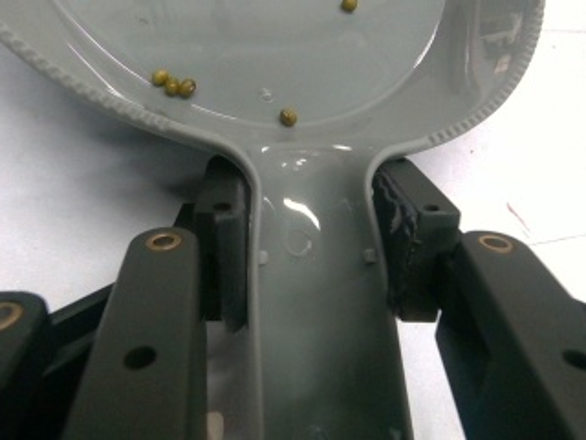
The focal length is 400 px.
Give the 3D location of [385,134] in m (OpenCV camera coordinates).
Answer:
(0.024, -0.022, 0.103)

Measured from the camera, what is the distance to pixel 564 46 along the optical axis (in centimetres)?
17.8

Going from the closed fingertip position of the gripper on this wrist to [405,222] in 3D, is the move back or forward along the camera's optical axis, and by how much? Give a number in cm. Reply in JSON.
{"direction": "back", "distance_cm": 3.1}

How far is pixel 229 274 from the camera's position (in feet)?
0.25

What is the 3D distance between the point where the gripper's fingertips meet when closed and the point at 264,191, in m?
0.02

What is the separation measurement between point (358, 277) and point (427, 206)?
0.02m

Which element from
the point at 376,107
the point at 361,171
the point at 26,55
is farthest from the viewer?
the point at 376,107

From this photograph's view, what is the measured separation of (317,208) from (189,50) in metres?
0.06

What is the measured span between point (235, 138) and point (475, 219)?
87 mm

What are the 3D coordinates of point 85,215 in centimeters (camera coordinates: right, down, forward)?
(-5.3, -0.1, 10.0)

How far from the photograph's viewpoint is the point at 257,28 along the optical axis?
11.9 cm

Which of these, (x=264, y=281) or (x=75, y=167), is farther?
(x=75, y=167)

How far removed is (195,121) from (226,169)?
2.4 centimetres

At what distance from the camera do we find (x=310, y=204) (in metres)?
0.09

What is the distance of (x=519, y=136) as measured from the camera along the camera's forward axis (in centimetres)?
15.4

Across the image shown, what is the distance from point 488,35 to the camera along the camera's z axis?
4.44 inches

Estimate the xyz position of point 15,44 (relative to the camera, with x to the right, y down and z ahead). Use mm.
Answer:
(-52, -33, 72)

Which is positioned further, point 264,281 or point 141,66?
point 141,66

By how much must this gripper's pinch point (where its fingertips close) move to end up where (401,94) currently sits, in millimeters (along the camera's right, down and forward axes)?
(31, -33, 11)

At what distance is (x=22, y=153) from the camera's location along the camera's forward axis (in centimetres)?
9.9

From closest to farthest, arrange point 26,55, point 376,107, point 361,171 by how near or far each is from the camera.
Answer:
point 26,55 < point 361,171 < point 376,107

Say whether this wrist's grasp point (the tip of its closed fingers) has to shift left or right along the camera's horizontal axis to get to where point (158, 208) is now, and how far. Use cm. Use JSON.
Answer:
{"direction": "left", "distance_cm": 3.8}

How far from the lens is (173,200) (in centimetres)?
10.8

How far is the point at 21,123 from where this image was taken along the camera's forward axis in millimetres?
101

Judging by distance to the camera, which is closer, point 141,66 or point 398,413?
point 398,413
